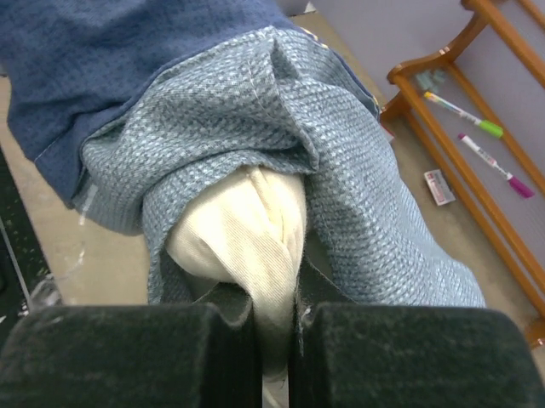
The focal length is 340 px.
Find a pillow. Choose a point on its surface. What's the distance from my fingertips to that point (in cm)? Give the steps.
Where the fingertips would meet: pixel (275, 244), depth ≈ 15.0 cm
Pillow: pixel (255, 229), depth ≈ 8.8 cm
Forward = object depth − fingertip depth = 8.8 − 15.0 = -6.2 cm
Right of the fingertips ≈ -0.5 cm
Down from the fingertips ≈ -1.0 cm
Straight-line distance = √(forward² + right² + down²) = √((-6.2)² + (-0.5)² + (-1.0)²) = 6.3 cm
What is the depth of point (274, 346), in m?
0.086
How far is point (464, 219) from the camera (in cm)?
65.7
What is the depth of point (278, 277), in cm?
8.5
